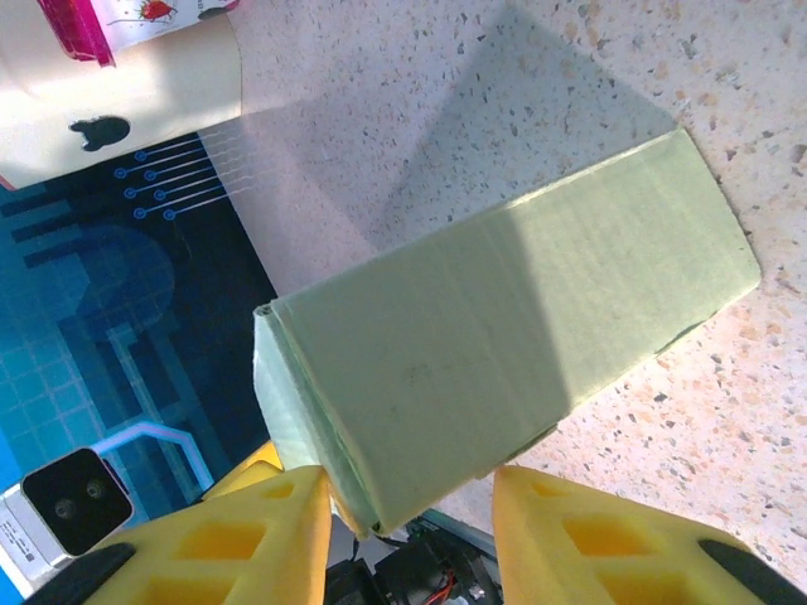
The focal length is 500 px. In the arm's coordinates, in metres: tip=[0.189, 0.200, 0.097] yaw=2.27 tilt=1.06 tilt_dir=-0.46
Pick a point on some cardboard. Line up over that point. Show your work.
Cardboard: at (419, 366)
Spot straight below the gripper: (711, 308)
Error right in the picture ≈ -0.010 m
Error up in the picture ≈ 0.024 m (as if seen from straight overhead; perspective puts the point's pixel below the landing spot)
Picture right, in the arm's axes = (cos(yaw), sin(yaw)) = (cos(2.27), sin(2.27)) = (-0.644, 0.765)
Picture up, in the arm's axes = (-sin(yaw), cos(yaw)) = (-0.765, -0.644)
Move = error right × picture right + error up × picture up = -0.010 × (-0.644, 0.765) + 0.024 × (-0.765, -0.644) = (-0.012, -0.023) m
Target = tip + move = (0.189, 0.200) + (-0.012, -0.023) = (0.177, 0.177) m
Distance to move = √((-0.012)² + (-0.023)²) = 0.026 m
Lined up before moving (within 0.02 m)? 0.026 ≥ 0.02, so no
